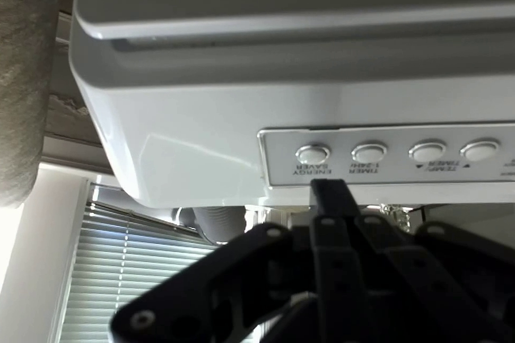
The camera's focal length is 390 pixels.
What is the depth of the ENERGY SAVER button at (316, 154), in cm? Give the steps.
Physical span ≈ 1.6 cm
Edge pixels: (295, 154), (329, 154)
Apparent span = 329 − 295 = 34 px
Depth = focal length × physical span ÷ apparent span = 390 × 1.6 ÷ 34 = 18.4 cm
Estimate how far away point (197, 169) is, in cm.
19.9
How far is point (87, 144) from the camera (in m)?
1.11
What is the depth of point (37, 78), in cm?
45.9
